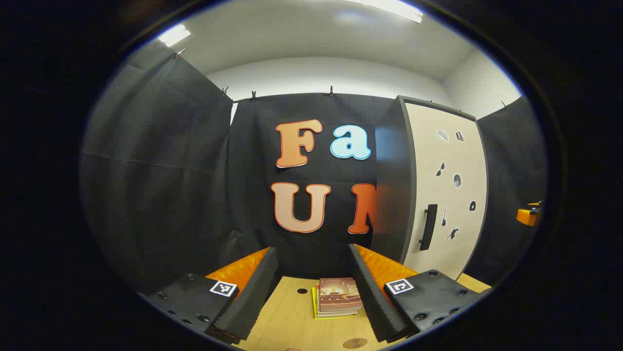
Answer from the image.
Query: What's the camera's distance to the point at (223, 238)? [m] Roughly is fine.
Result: 0.74 m.
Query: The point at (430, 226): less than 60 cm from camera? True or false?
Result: True.
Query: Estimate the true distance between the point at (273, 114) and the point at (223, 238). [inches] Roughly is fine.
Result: 37 in.
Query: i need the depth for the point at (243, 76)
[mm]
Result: 1065 mm.
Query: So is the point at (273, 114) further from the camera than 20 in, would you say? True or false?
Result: True.
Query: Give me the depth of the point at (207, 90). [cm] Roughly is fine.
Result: 59 cm.
